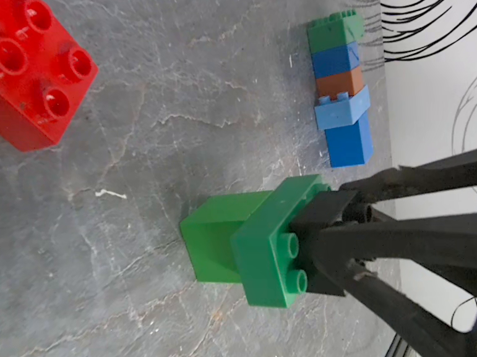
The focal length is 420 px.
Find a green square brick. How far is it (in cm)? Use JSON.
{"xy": [261, 241], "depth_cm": 16.3}
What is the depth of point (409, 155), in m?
0.66
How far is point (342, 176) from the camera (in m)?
0.42
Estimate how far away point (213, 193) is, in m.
0.23
